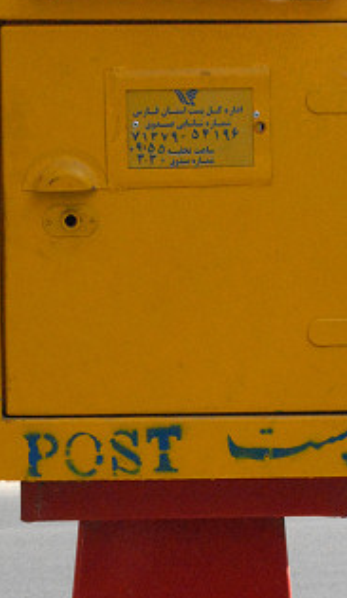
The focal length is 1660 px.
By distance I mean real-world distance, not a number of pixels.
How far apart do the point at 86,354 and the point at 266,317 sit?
290 millimetres

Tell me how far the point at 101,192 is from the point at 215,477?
1.58 ft

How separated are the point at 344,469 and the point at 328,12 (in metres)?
0.72

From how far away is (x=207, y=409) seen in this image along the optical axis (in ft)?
8.58

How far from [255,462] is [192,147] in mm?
504

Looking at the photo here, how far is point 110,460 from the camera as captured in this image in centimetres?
260

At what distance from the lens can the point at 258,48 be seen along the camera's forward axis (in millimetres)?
2626

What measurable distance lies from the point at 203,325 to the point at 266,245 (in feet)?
0.52

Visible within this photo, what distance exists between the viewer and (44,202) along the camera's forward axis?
261 centimetres

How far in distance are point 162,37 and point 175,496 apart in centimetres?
74

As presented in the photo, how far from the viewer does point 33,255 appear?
2.62 meters

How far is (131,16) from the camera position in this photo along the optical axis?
2.61 m

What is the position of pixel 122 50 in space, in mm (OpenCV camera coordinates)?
(-79, -384, 2610)

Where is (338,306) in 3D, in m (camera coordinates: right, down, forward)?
(0.26, 0.01, 2.63)

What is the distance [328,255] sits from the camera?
2630 millimetres

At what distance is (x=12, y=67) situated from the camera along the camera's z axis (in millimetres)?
2601

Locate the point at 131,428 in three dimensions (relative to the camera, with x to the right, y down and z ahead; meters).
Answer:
(-0.07, 0.20, 2.60)

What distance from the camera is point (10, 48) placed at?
2605 millimetres
